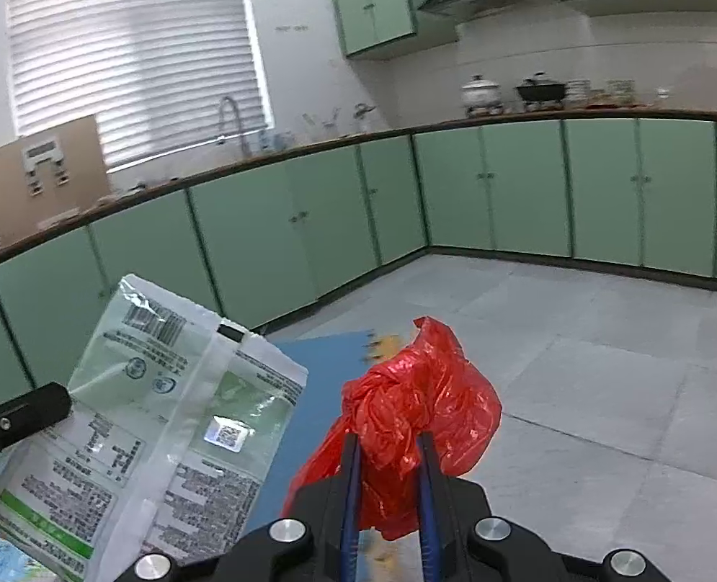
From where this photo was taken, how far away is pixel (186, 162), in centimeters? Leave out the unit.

218.0

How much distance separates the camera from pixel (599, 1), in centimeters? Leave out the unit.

155.9

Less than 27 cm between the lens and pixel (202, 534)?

Yes.

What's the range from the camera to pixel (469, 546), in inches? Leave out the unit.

2.8

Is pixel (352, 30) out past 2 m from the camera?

Yes.

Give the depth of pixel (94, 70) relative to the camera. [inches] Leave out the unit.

69.3

